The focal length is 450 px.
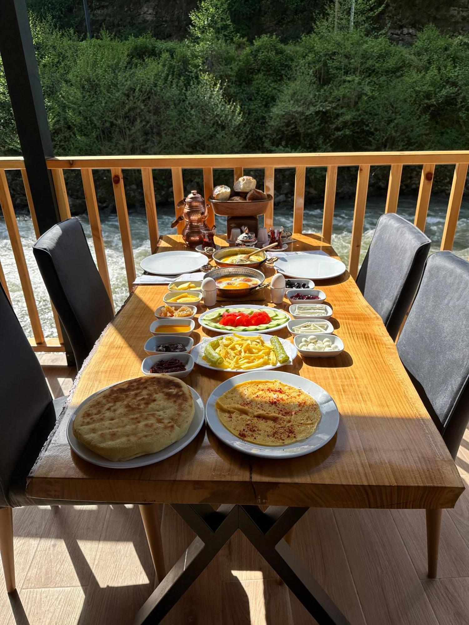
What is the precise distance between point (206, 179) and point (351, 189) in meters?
9.51

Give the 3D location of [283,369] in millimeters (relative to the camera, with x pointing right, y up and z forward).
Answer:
(135, -156, 1237)

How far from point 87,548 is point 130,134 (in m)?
12.3

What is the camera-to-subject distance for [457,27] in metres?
12.8

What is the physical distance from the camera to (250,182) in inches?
85.4

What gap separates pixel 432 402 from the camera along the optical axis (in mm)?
1404

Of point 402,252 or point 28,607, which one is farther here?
point 402,252

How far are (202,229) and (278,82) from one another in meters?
12.3

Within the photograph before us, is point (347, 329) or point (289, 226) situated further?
point (289, 226)

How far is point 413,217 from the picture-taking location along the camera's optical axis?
10.3 meters

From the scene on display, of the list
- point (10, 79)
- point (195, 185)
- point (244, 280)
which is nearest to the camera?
point (244, 280)

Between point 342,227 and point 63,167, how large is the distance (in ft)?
23.8

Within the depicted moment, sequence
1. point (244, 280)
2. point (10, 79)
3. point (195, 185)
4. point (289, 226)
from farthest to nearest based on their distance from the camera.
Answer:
point (195, 185) > point (289, 226) > point (10, 79) > point (244, 280)

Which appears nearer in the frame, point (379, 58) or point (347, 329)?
point (347, 329)

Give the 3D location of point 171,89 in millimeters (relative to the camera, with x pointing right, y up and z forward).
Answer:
(-1682, 5984, 12102)

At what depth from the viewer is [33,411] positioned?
1.50m

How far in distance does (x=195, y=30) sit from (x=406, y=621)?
15.3m

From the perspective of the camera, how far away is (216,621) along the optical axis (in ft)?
4.64

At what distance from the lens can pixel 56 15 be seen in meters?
13.4

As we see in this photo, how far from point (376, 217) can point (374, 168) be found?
3428mm

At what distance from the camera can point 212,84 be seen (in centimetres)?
1234

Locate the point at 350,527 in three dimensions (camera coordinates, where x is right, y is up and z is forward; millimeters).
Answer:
(450, -831, 1743)

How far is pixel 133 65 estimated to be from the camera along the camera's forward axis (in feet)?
41.5
